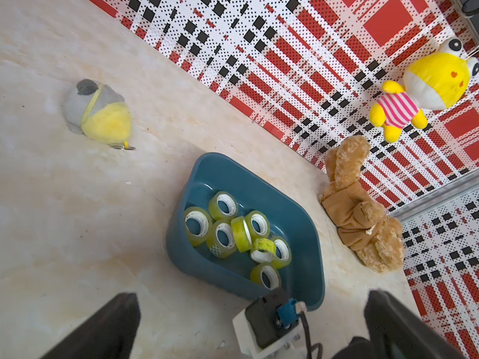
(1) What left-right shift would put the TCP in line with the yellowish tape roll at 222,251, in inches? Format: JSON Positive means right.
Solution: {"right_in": -1.6}
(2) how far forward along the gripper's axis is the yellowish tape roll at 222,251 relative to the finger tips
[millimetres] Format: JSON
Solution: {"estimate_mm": 198}
